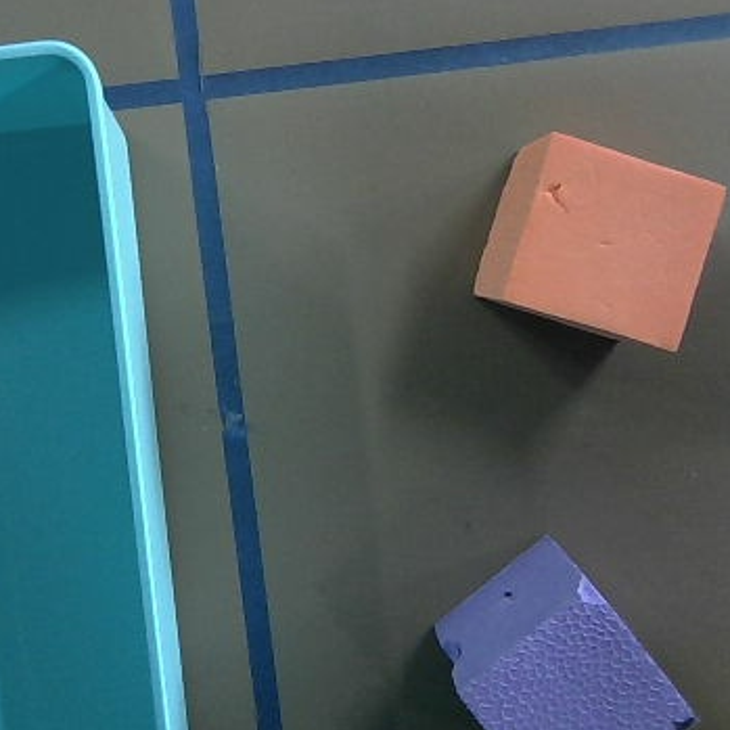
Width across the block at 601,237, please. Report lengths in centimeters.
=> 7.5 cm or so.
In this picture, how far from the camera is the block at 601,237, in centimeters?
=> I'd estimate 33.4 cm.
